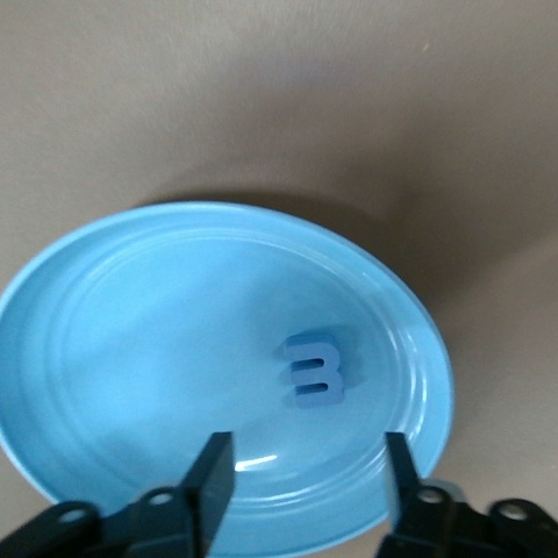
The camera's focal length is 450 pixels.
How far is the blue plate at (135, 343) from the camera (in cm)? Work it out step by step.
Physical size ≈ 18.9 cm
Edges: (0, 298), (441, 451)
Apparent size = √((441 − 0)² + (451 − 298)²) = 467 px
Distance from the camera = focal length × physical size / apparent size = 450 × 18.9 / 467 = 18.2 cm
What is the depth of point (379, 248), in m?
0.190
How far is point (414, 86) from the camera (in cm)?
16.4
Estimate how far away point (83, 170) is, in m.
0.171
